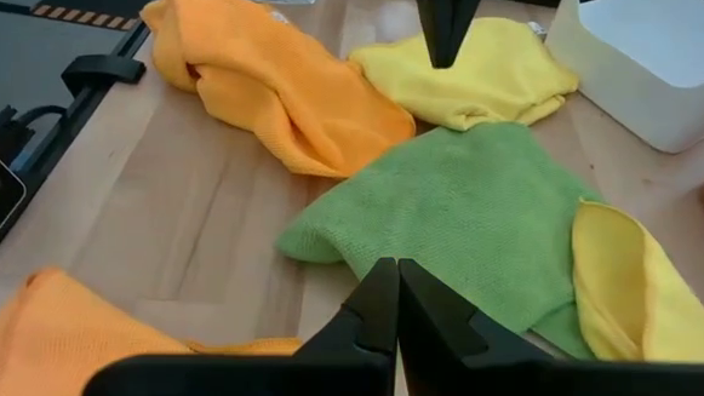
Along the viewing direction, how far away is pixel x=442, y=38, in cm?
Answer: 21.2 cm.
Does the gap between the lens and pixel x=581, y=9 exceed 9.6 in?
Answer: Yes.
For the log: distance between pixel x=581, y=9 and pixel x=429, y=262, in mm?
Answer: 330 mm.
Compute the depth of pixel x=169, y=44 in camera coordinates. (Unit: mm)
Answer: 311 mm.
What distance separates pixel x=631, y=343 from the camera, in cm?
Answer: 21.1 cm.
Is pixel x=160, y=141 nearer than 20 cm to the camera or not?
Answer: No.
